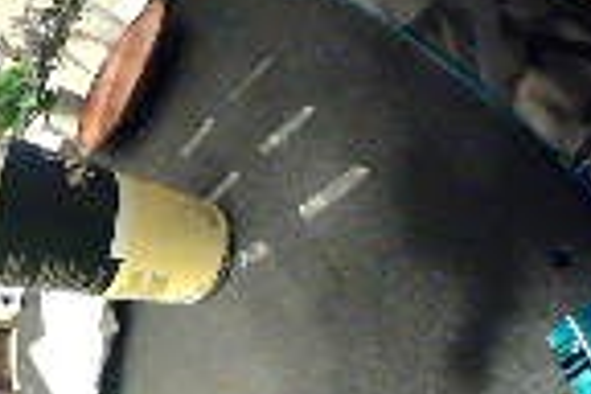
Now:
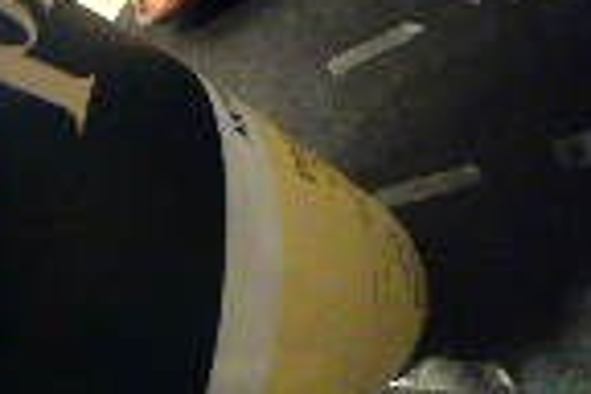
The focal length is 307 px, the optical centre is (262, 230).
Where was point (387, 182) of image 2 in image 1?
[212, 190]
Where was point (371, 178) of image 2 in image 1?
[207, 191]
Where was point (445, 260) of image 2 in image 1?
[235, 208]
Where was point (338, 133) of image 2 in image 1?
[193, 178]
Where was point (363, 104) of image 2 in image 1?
[200, 162]
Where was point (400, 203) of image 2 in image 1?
[217, 195]
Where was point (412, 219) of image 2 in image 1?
[222, 199]
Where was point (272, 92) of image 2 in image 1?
[166, 171]
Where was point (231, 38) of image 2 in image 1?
[142, 148]
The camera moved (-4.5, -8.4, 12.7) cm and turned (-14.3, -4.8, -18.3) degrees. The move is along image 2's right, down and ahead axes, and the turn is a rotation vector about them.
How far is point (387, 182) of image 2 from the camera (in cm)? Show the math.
Match in image 1: (212, 190)
Lens distortion: too large to triangulate
Estimated depth: about 11.0 cm
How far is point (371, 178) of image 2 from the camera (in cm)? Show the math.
Match in image 1: (207, 191)
Lens distortion: small
Corrected for the turn = (207, 191) rotated by (14.3, 4.8, 18.3) degrees = (259, 98)
Parallax in x = 259 - 371 = -112 px
Pixels from centre = 259 - 262 = -3 px
Depth = (focal length * move right - pixels from centre * move ahead) / parallax = (307 * (-4.5) - (-3) * 12.7) / (-112) = (-1381.5 - (-38.1)) / (-112) = -1343.4 / (-112) = 12.0 cm
